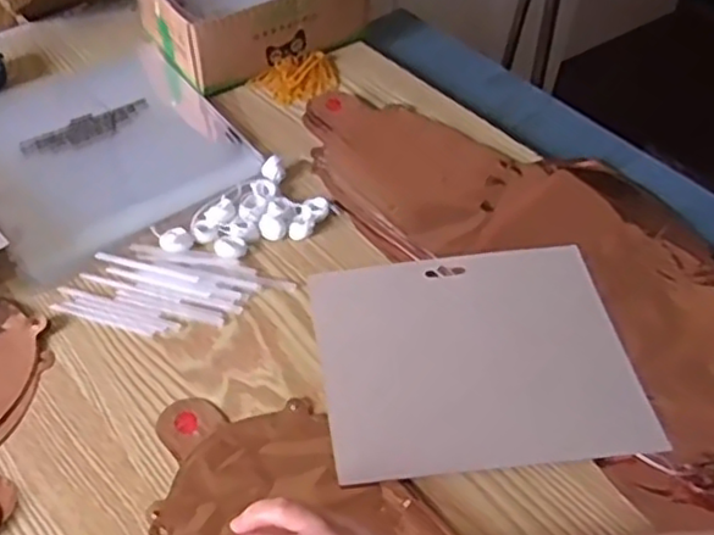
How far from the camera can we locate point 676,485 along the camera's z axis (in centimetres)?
45.4

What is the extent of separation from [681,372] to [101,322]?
14.95 inches

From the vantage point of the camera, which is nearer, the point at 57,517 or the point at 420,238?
the point at 57,517

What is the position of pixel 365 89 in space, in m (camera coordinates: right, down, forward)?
(0.005, -0.160, 0.698)

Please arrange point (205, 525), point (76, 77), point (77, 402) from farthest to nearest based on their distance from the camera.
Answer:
point (76, 77), point (77, 402), point (205, 525)

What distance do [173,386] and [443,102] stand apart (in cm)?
36.2

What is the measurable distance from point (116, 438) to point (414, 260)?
0.243m

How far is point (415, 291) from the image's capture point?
0.544m

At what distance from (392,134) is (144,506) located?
0.367 m

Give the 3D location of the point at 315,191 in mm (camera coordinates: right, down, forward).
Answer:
(-34, -60, 607)

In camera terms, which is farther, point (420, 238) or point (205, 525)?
point (420, 238)

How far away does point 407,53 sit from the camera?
0.757 meters

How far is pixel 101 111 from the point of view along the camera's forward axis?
658 millimetres

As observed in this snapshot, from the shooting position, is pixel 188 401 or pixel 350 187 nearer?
pixel 188 401

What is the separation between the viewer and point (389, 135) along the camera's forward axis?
2.115ft

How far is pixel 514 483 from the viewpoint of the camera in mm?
448

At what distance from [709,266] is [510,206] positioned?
0.145 meters

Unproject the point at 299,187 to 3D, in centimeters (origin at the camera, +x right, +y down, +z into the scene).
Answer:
(-4.8, -6.5, 61.5)

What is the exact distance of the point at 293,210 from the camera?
0.579 metres

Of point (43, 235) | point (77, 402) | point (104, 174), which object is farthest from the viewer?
point (104, 174)

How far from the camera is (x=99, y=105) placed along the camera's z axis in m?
0.664

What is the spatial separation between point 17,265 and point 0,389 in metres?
0.110

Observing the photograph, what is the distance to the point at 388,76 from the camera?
2.347 feet
